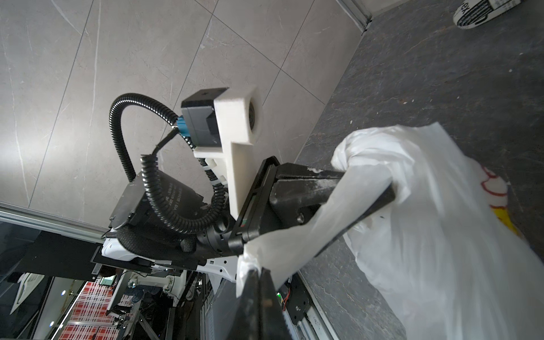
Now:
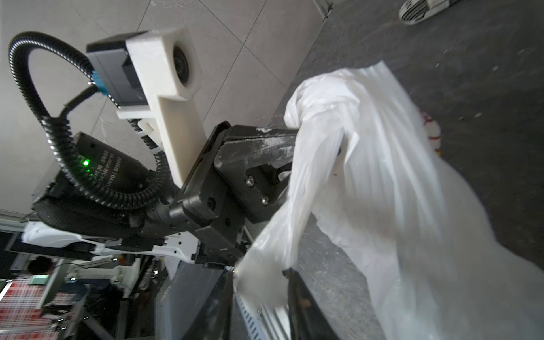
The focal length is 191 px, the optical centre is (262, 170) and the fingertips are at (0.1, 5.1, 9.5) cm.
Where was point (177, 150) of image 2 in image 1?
[237, 186]
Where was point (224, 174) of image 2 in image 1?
[278, 211]
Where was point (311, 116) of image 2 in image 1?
[359, 163]
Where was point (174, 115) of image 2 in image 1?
[238, 155]
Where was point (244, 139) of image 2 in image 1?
[297, 178]
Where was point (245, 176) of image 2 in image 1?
[297, 213]
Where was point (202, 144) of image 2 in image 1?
[253, 178]
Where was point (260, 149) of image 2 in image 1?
[313, 190]
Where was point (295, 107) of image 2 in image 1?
[344, 154]
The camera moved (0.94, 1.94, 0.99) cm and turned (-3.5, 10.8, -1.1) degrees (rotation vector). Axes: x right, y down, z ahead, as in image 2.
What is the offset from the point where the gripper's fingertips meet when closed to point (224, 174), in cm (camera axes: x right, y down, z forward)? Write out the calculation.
In image 1: (278, 211)
Lens distortion: small, but non-square pixels can throw off triangulation
Estimated depth ≈ 13.1 cm
Right of the camera = (x − centre x) × depth ÷ focal length = (224 − 262) × 13.1 ÷ 191 = -2.6 cm
Down from the camera = (y − centre y) × depth ÷ focal length = (174 − 170) × 13.1 ÷ 191 = 0.3 cm
Offset = (right, down, depth) − fingertips = (-2.6, 0.3, 13.1) − (0.1, 5.1, 9.5) = (-2.7, -4.8, 3.6) cm
Between the fingers? no
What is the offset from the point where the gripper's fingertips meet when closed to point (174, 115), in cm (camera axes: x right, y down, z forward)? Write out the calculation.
In image 1: (238, 155)
Lens distortion: small, but non-square pixels can throw off triangulation
Estimated depth ≈ 11.7 cm
Right of the camera ≈ -5.4 cm
Down from the camera ≈ -3.1 cm
Offset = (right, down, depth) − fingertips = (-5.4, -3.1, 11.7) − (0.1, 5.1, 9.5) = (-5.5, -8.2, 2.2) cm
Between the fingers? no
